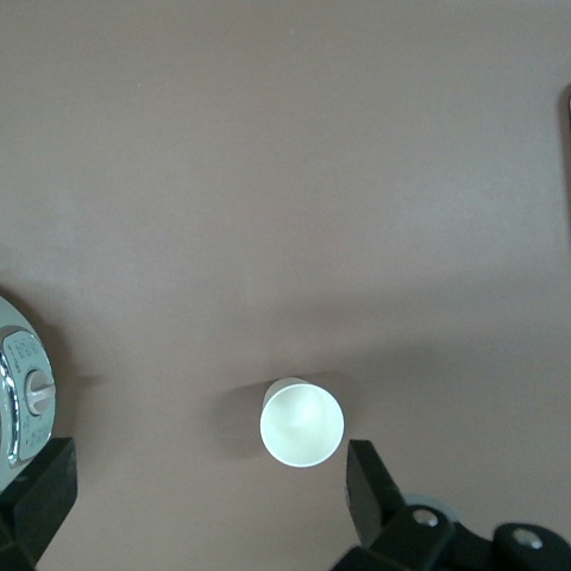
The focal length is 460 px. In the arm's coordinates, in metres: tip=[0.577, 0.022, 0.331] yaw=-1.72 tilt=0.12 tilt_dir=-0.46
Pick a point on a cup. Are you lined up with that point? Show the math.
Cup: at (301, 416)
Going straight down, the gripper lands at: (220, 356)
Error right in the picture ≈ 0.076 m
Error up in the picture ≈ -0.051 m
Picture right, in the arm's axes = (cos(yaw), sin(yaw)) = (cos(-1.72), sin(-1.72)) = (-0.149, -0.989)
Picture up, in the arm's axes = (-sin(yaw), cos(yaw)) = (0.989, -0.149)
Move = error right * picture right + error up * picture up = 0.076 * (-0.149, -0.989) + (-0.051) * (0.989, -0.149) = (-0.062, -0.068) m
New position = tip + move = (0.577, 0.022) + (-0.062, -0.068) = (0.515, -0.046) m
Distance to move = sqrt((-0.062)^2 + (-0.068)^2) = 0.092 m
Lined up (within 0.02 m)? 0.092 >= 0.02, so no
